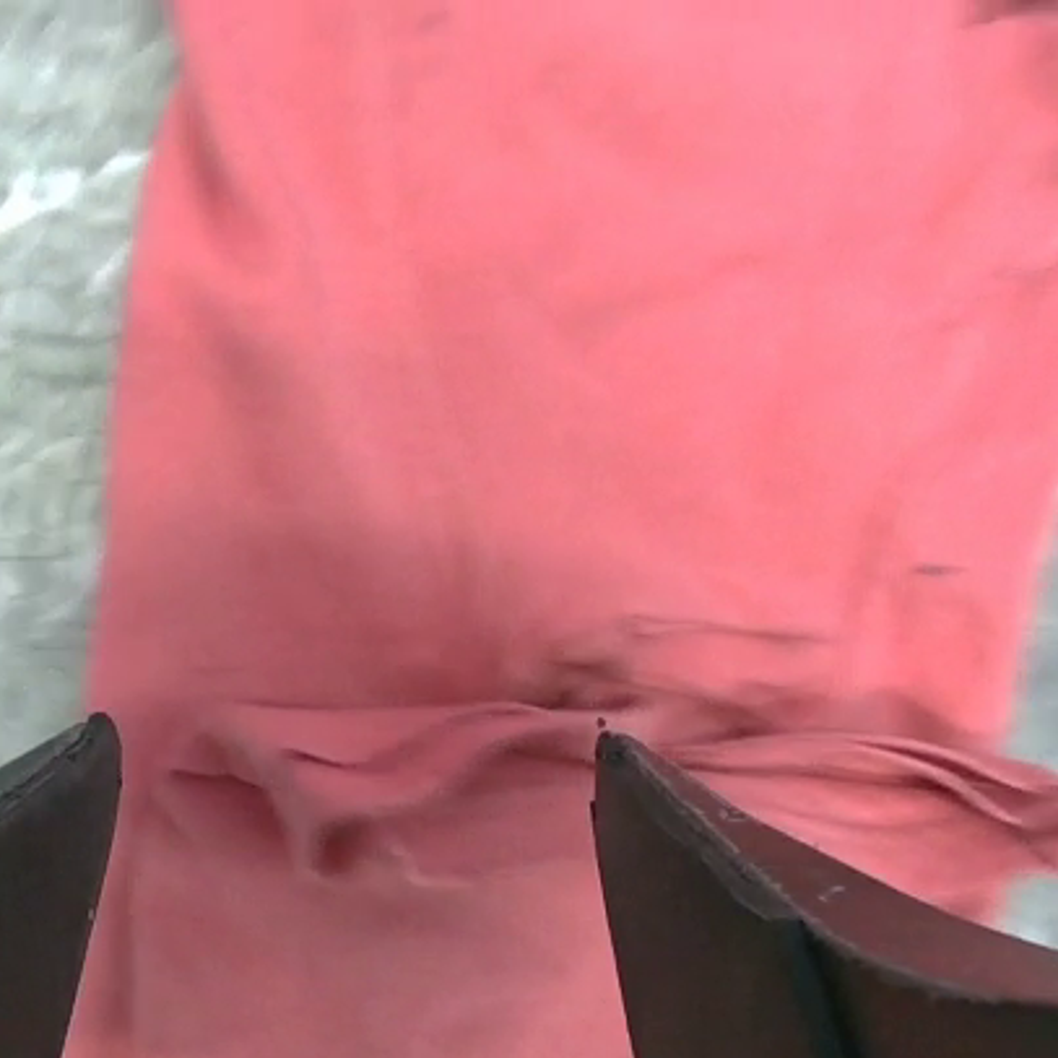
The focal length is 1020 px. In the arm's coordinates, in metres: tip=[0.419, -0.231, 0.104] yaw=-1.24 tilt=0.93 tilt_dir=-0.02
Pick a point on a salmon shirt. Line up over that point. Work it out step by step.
Salmon shirt: pixel (606, 391)
Where the gripper would land: (212, 700)
Error right in the picture ≈ 0.100 m
Error up in the picture ≈ 0.077 m
Picture right, in the arm's axes = (cos(yaw), sin(yaw)) = (cos(-1.24), sin(-1.24)) = (0.325, -0.946)
Picture up, in the arm's axes = (-sin(yaw), cos(yaw)) = (0.946, 0.325)
Move = error right × picture right + error up × picture up = 0.100 × (0.325, -0.946) + 0.077 × (0.946, 0.325) = (0.105, -0.070) m
Target = tip + move = (0.419, -0.231) + (0.105, -0.070) = (0.524, -0.301) m
Length of the move = √(0.105² + (-0.070)²) = 0.126 m
Lined up before moving (within 0.02 m)? 0.126 ≥ 0.02, so no
